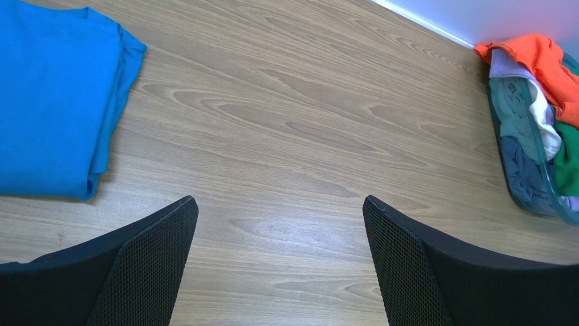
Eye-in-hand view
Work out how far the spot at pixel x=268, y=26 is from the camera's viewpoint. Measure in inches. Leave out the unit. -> 17.9
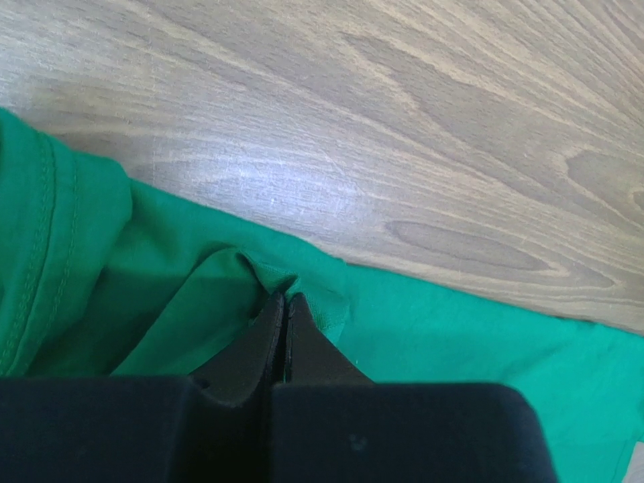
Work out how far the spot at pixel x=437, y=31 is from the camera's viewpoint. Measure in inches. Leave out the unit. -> 8.3
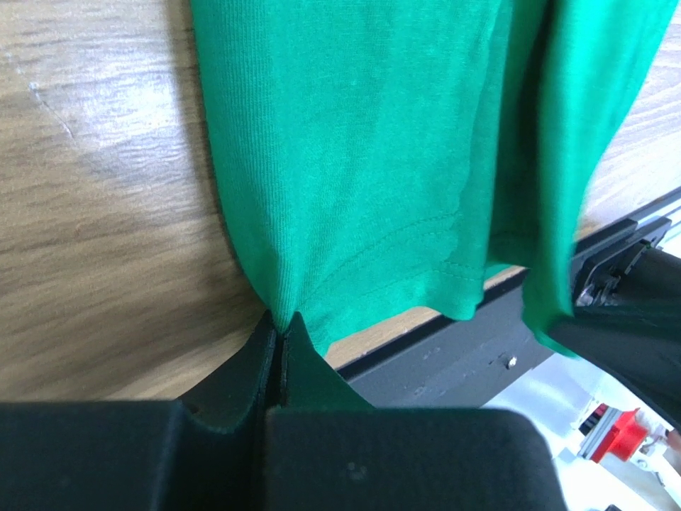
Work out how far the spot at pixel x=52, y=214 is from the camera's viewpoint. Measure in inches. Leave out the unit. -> 3.7
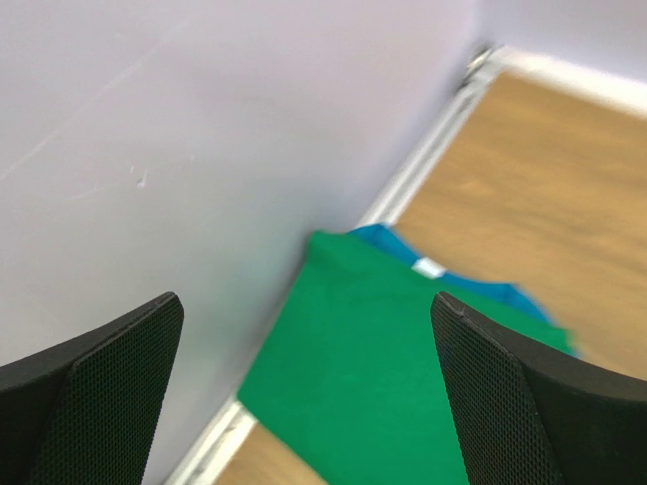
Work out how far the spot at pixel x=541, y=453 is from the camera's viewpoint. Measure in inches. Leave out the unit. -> 3.0
